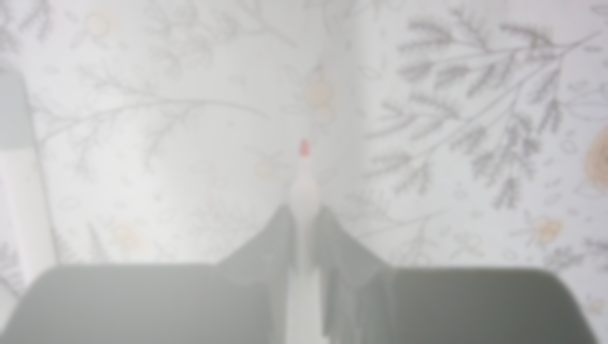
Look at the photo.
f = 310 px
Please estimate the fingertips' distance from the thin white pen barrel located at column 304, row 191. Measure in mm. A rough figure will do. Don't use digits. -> Eighteen millimetres
